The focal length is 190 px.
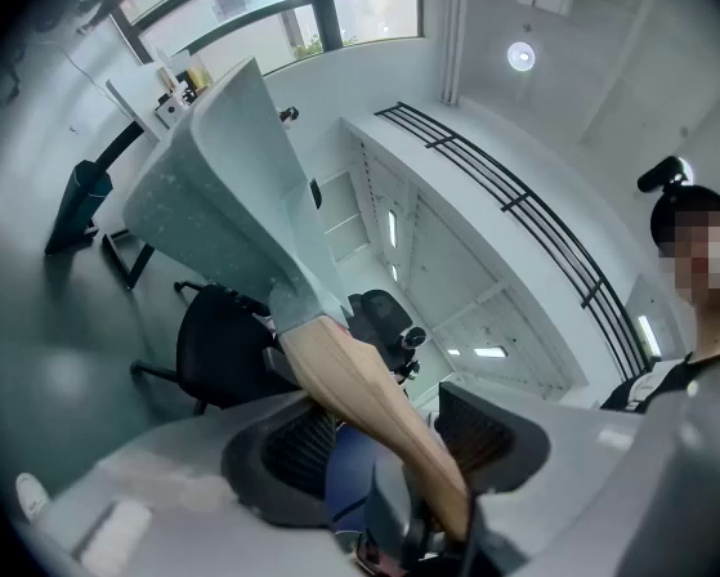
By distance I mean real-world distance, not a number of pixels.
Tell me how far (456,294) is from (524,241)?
78.14 inches

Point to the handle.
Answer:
(365, 398)

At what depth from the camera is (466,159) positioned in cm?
221.8

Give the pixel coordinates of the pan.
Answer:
[223, 196]

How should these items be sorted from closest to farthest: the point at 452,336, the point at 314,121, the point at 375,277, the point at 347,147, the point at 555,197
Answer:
1. the point at 555,197
2. the point at 314,121
3. the point at 347,147
4. the point at 452,336
5. the point at 375,277

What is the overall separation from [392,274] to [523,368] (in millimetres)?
4475

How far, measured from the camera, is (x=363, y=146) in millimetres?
3365

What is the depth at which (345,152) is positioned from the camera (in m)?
3.469

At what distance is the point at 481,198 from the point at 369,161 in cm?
263.7

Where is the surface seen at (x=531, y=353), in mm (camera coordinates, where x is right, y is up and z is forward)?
(2387, -950, 2067)

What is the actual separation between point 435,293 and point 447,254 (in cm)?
162.8

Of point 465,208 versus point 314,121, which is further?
point 314,121

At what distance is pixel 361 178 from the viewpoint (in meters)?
4.185

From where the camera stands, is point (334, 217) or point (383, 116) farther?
point (334, 217)

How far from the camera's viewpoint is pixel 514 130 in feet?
7.259

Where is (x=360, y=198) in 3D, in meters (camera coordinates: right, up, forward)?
(-0.030, 2.315, 4.746)

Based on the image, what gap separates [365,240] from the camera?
6372mm

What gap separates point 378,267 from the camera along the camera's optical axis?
6.326 meters

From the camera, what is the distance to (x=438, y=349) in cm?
616.2
